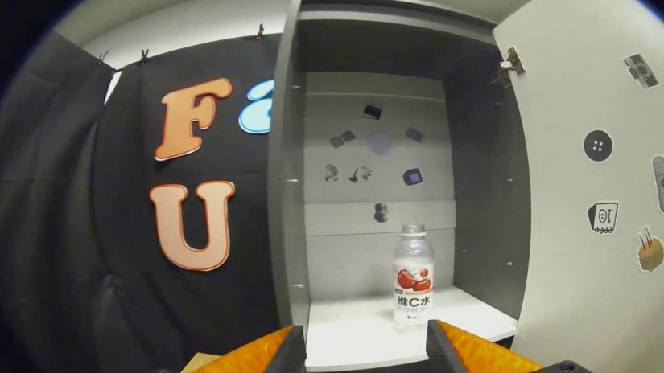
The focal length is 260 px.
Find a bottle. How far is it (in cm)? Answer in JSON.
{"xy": [413, 253], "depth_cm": 37.3}
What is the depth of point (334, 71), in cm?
55.3
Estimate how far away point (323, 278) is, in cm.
55.9
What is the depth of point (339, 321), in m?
0.437
